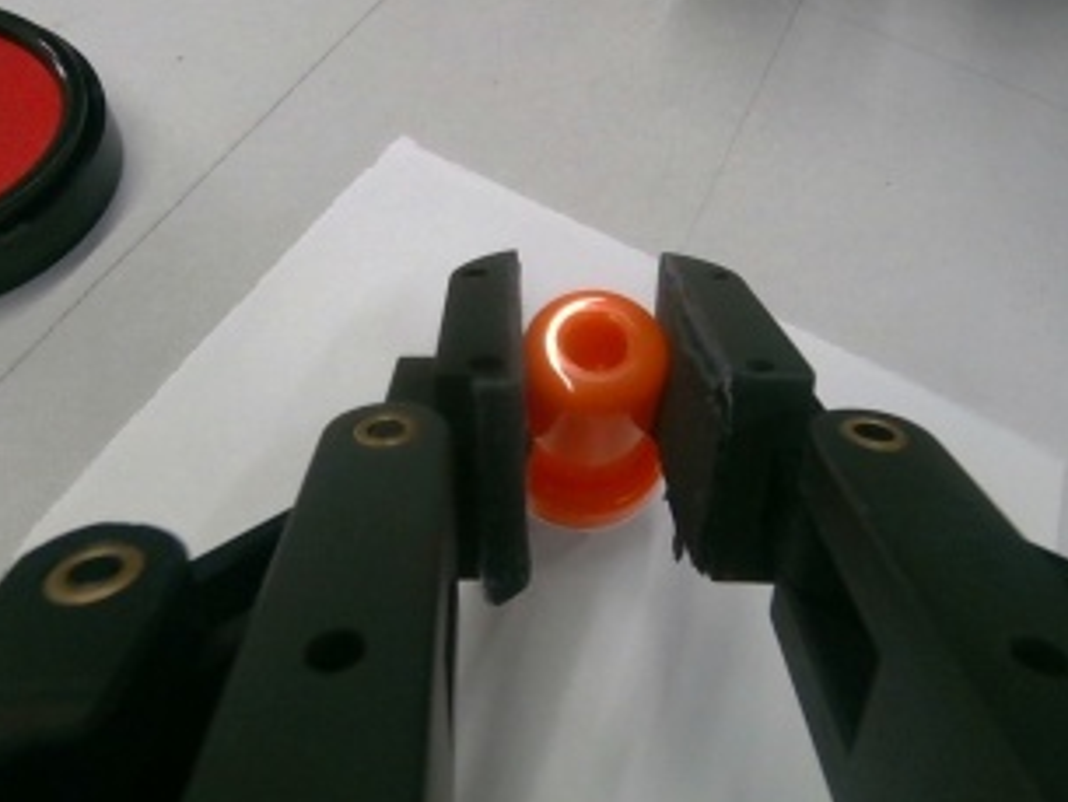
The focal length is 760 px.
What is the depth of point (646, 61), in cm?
18.5
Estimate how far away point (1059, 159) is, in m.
0.188
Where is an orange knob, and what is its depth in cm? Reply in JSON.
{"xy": [593, 337], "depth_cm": 9.4}
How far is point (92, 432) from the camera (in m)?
0.121
